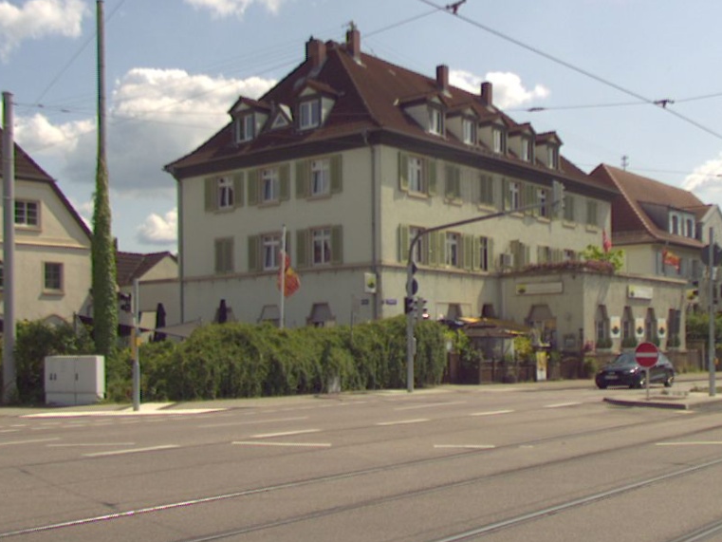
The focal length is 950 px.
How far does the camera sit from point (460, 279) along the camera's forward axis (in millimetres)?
43800

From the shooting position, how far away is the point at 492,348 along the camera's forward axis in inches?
1551

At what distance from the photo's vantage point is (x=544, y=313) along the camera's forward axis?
44.9 m

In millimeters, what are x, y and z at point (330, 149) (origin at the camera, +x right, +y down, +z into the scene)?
(-1269, -5062, 41184)

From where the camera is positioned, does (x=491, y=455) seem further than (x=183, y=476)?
Yes

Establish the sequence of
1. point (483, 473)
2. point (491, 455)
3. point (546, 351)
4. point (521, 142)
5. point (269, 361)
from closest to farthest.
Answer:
point (483, 473)
point (491, 455)
point (269, 361)
point (546, 351)
point (521, 142)

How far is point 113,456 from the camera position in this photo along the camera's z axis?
1157 cm

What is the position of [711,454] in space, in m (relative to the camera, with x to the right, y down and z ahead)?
(4.34, 2.20, 11.59)

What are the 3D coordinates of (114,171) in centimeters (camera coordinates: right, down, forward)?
(-789, -309, 3069)

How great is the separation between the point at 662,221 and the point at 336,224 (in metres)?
32.2

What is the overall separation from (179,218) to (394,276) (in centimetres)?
1319

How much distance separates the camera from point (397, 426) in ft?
49.3

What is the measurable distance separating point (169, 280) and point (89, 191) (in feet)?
59.5

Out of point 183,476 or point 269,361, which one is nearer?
point 183,476

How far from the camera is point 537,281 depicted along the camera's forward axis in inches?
1767

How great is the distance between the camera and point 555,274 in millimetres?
44412

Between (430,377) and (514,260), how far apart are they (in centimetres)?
1391

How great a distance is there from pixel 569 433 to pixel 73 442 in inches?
282

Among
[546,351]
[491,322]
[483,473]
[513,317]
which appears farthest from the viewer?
[513,317]

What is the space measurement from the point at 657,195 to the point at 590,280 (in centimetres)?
2880

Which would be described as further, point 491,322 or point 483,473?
point 491,322

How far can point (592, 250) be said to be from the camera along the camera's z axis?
46409mm

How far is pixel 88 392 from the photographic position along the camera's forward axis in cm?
2816
